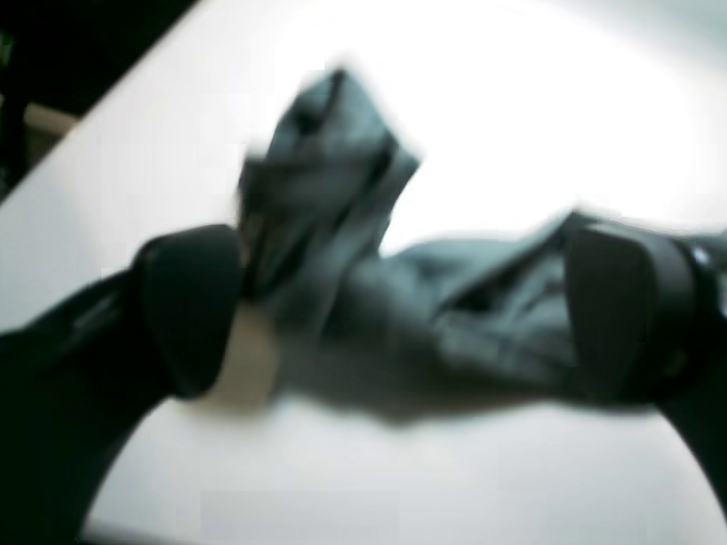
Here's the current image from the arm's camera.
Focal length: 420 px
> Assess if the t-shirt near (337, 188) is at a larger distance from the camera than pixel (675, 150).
No
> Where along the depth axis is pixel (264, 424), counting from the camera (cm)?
Approx. 24.4 cm
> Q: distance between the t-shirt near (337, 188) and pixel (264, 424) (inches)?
Approx. 5.5 in
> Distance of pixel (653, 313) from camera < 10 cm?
Yes
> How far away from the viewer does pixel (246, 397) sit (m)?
Approx. 0.251 m
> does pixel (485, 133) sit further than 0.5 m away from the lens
No
